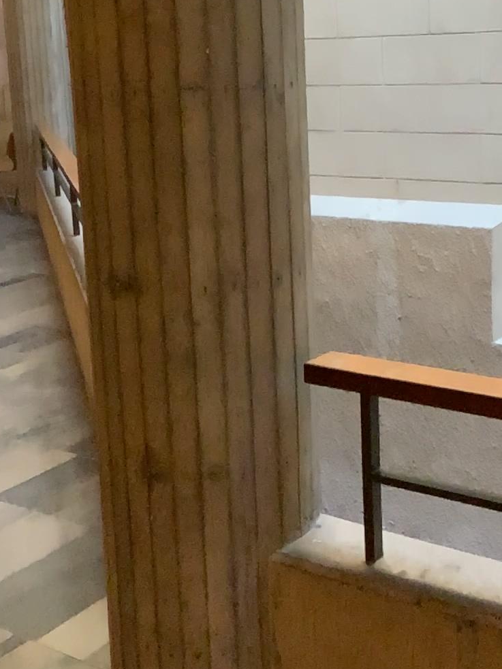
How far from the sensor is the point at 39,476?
420 centimetres

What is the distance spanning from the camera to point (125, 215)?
7.64 feet

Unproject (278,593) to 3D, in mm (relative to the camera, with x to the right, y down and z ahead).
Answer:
(65, 589, 2574)

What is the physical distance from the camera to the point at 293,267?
2436mm

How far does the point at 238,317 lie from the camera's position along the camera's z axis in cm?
239

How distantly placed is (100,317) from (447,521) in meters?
0.91

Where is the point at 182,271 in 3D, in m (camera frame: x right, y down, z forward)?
(-0.15, -0.14, 2.34)

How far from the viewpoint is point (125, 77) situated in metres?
2.24

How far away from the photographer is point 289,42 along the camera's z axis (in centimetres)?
234

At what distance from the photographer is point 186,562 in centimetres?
253

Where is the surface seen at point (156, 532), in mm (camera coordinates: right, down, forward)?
(-214, 445, 2541)

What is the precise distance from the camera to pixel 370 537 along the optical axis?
2491mm

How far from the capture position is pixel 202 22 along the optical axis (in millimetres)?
2194
